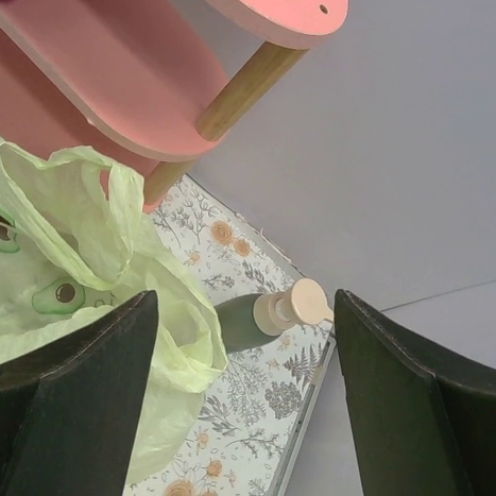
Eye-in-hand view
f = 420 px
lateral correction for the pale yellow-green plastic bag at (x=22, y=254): left
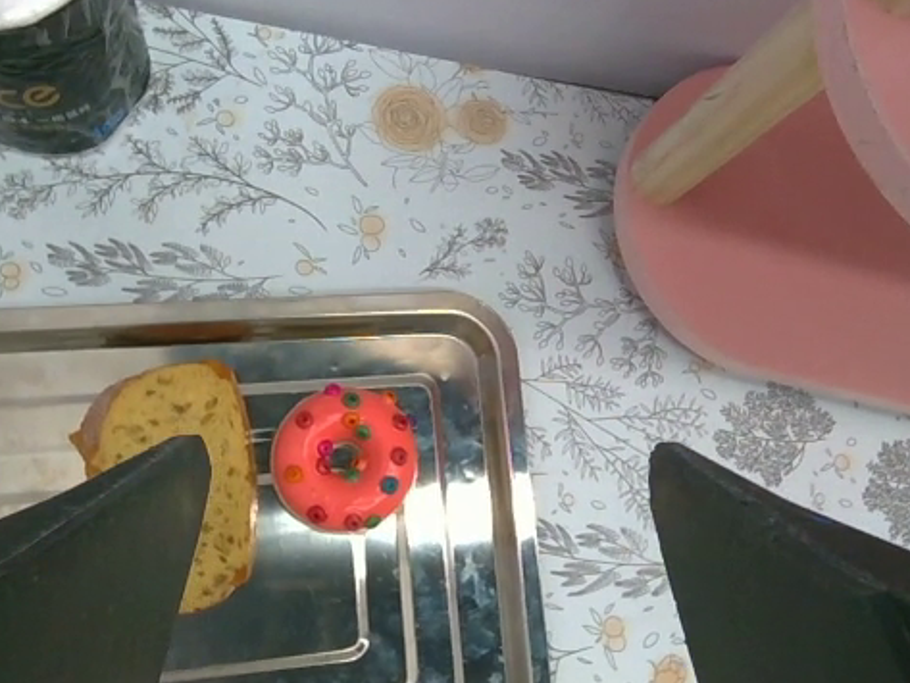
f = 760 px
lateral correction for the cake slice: left
